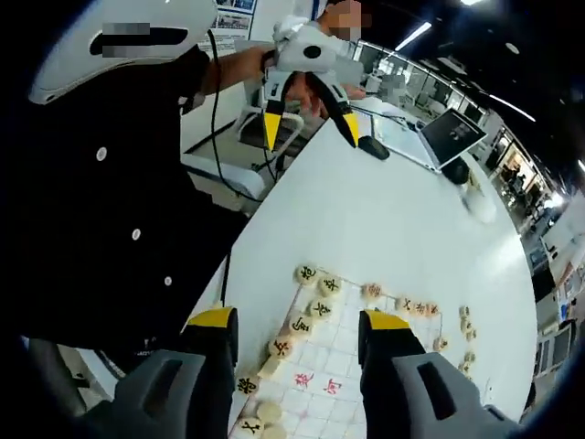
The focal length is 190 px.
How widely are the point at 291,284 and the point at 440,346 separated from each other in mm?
253

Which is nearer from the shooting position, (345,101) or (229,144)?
(345,101)

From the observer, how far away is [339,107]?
22.6 cm

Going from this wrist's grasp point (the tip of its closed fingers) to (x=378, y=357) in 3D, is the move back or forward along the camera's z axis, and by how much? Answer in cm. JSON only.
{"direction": "back", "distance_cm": 6.7}

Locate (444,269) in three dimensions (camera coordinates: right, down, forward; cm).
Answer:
(28.5, 9.3, 28.9)

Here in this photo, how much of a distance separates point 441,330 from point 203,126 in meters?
1.997

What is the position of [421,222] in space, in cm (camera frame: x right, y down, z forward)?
(26.5, 0.2, 35.3)

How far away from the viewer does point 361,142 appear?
0.476 m

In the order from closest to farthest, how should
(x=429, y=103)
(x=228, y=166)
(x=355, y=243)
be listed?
(x=355, y=243), (x=228, y=166), (x=429, y=103)

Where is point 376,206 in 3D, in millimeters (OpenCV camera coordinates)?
(150, -29, 351)

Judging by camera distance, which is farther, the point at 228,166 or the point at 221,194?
the point at 221,194

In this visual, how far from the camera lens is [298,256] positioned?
0.257 m

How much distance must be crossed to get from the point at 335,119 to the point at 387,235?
0.208 metres

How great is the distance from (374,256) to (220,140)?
6.071ft

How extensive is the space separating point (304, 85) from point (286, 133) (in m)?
0.605

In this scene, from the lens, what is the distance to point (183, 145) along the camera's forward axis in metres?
1.368

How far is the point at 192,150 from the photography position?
1.498 metres

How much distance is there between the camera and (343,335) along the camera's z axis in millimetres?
199

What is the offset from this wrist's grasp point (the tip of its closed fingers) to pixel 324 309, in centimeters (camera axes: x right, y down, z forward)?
(1.9, 4.6, 7.7)

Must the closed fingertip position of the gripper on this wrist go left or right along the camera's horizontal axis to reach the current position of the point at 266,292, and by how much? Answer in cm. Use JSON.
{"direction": "left", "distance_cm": 4.9}

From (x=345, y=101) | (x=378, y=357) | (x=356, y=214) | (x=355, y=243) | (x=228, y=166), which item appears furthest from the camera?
(x=228, y=166)

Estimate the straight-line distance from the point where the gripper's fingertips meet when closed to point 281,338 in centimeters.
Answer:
9.0

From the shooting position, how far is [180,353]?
5.4 cm

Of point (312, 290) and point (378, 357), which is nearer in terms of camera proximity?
point (378, 357)

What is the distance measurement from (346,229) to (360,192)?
10.5 centimetres

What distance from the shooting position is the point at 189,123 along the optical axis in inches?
51.85

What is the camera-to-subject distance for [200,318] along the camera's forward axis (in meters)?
0.086
